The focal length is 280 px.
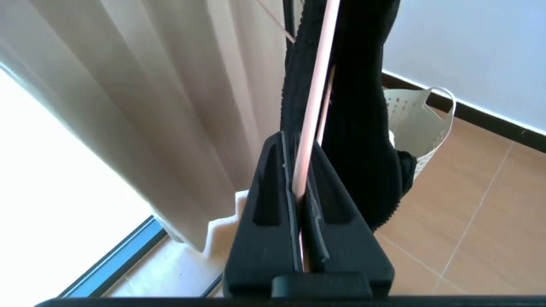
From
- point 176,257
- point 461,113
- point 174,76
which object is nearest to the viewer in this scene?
point 174,76

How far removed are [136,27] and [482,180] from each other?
145.3cm

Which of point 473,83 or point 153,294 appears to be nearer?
point 153,294

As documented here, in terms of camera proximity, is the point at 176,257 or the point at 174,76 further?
the point at 176,257

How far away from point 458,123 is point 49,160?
1.764 metres

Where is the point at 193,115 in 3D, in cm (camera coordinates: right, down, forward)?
(-23.8, -11.8, 85.6)

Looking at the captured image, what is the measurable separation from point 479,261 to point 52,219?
4.986ft

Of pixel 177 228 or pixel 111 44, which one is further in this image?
pixel 177 228

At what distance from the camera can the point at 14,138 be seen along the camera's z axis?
0.696m

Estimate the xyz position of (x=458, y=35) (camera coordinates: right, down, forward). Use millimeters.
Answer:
(835, -526, 1221)

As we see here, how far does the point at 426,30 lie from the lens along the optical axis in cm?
130.2

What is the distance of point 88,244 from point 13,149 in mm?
508

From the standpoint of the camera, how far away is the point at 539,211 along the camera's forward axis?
1121 millimetres

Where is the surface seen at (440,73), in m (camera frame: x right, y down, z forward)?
(0.853, -0.402, 1.383)

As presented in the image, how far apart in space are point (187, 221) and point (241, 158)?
310 millimetres

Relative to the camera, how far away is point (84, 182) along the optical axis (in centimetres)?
91.0

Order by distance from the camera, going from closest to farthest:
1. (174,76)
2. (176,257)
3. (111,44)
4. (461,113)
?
(111,44) → (174,76) → (176,257) → (461,113)

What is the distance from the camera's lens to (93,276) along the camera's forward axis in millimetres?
1099

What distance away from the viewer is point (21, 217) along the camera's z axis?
82.4 cm

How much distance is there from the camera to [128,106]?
26.57 inches

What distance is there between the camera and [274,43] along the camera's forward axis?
0.883m

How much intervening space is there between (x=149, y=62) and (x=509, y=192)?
4.828 ft

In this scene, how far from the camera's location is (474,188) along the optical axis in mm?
1217
